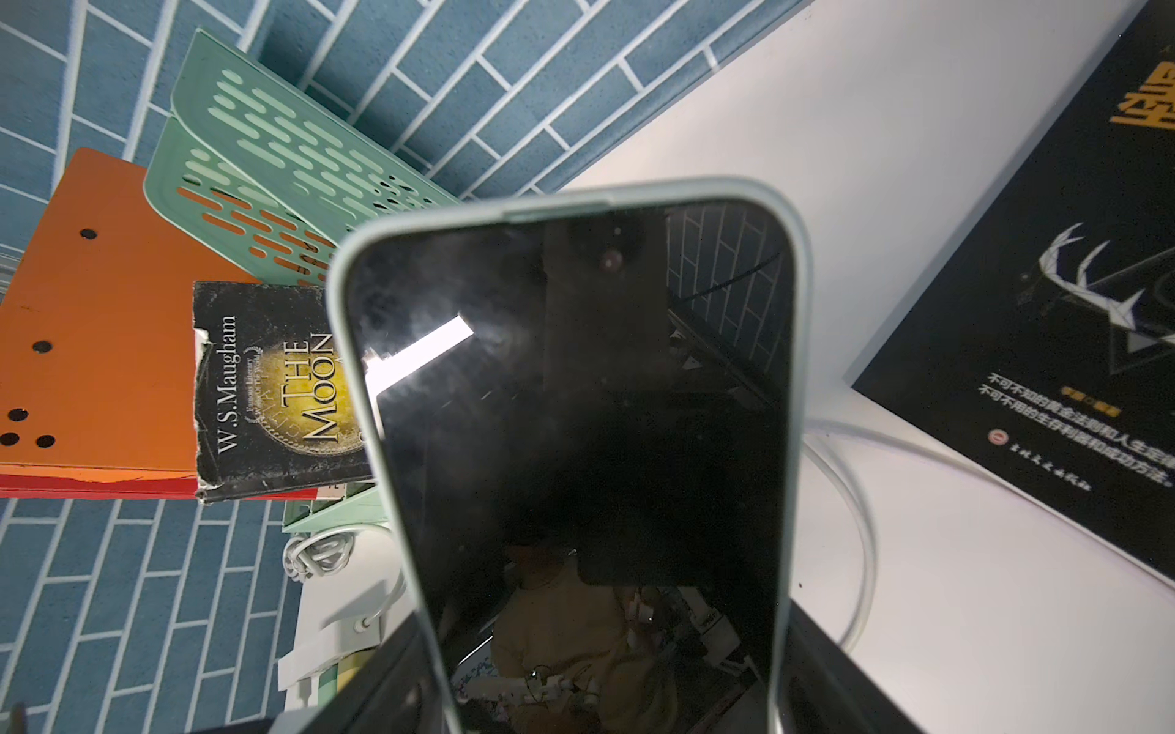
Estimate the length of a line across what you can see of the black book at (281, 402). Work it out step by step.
Actual span ≈ 15.0 cm
Edges: (278, 286), (284, 491)
Span in the image = sqrt((284 - 278)^2 + (491 - 286)^2) = 205 px
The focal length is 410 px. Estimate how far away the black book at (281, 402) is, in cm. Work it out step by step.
Distance = focal length * actual span / span in the image = 410 * 15.0 / 205 = 30.0 cm
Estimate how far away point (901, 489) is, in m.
0.21
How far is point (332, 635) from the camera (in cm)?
42.3
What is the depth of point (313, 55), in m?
0.34
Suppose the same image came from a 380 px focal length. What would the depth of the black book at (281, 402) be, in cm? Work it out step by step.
Distance = focal length * actual span / span in the image = 380 * 15.0 / 205 = 27.8 cm
